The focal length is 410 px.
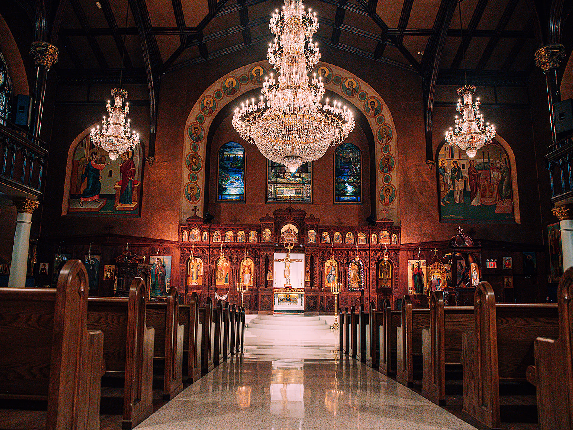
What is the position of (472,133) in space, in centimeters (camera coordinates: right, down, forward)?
(511, -222, 1158)

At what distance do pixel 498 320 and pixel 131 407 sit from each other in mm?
3156

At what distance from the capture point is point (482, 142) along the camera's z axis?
1178 cm

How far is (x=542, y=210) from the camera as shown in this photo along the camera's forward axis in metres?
15.4

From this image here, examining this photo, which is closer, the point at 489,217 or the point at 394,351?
the point at 394,351

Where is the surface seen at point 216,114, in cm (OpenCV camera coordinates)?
(-290, -413, 1691)

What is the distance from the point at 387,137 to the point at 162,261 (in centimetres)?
989

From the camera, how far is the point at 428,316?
5.78 metres

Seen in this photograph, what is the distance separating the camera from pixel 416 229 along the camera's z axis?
15.5 m

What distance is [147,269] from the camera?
13.7m

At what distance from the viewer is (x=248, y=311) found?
1520 cm

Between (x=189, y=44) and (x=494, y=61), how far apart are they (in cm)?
1142

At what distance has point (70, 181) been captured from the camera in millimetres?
15757

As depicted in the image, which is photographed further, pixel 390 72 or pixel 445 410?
pixel 390 72

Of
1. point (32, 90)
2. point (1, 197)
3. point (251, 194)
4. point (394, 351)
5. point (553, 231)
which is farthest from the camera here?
point (251, 194)

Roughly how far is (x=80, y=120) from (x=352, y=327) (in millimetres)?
13423

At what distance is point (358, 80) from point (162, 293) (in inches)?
442

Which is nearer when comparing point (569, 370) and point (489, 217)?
point (569, 370)

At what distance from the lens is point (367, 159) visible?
18129mm

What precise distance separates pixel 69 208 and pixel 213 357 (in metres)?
11.5

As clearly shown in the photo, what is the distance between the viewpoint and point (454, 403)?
4.49 meters

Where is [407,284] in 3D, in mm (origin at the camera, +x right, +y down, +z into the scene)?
(4386, 2535, 15244)

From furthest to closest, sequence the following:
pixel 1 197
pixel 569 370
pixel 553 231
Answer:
1. pixel 553 231
2. pixel 1 197
3. pixel 569 370
